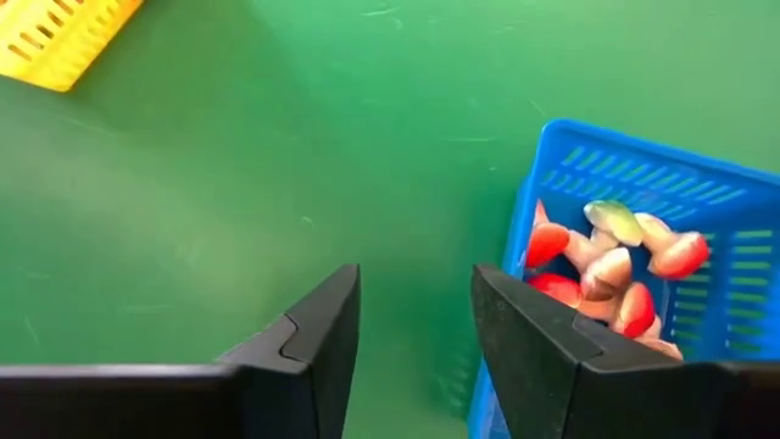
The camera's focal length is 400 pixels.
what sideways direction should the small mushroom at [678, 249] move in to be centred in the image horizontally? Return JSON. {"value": "left"}
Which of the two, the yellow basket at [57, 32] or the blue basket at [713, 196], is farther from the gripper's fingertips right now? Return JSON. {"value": "yellow basket"}
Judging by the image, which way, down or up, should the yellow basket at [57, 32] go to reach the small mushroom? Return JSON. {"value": "down"}
